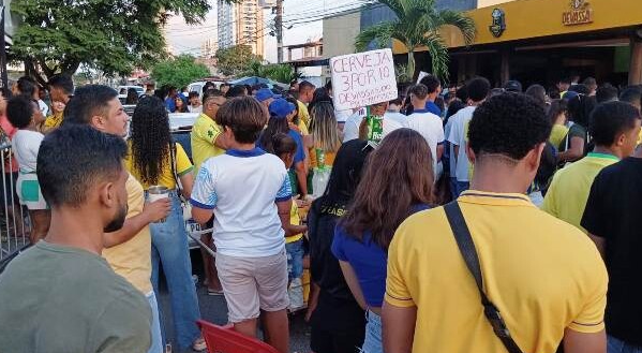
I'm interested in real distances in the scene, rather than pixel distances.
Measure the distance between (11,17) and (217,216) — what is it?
17.0 m

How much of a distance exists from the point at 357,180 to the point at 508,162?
1.18 metres

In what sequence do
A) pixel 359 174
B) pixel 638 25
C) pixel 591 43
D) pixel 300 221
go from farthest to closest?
pixel 591 43 > pixel 638 25 > pixel 300 221 > pixel 359 174

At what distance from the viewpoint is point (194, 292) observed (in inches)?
168

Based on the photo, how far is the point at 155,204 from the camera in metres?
2.99

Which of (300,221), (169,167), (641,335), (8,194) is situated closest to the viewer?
(641,335)

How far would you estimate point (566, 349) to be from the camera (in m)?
1.70

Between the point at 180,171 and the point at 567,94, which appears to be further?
the point at 567,94

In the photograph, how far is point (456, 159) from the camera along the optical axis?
21.2 ft

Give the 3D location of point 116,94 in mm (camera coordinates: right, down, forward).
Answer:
(-1204, -479, 3332)

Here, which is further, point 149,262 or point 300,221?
point 300,221

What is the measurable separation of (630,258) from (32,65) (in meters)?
20.1

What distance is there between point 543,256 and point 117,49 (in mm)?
20097

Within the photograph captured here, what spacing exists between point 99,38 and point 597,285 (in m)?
19.8

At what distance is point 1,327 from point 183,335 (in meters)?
2.97

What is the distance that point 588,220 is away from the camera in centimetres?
245

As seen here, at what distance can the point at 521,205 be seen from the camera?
167 cm

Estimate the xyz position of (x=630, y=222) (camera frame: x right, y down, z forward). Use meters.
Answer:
(1.24, 0.18, 2.28)

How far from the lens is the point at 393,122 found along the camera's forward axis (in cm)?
586

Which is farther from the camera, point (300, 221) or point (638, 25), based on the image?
point (638, 25)

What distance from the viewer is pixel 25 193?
468 centimetres

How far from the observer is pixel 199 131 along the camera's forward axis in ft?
17.5

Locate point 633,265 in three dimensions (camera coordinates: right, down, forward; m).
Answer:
(1.26, 0.36, 2.30)
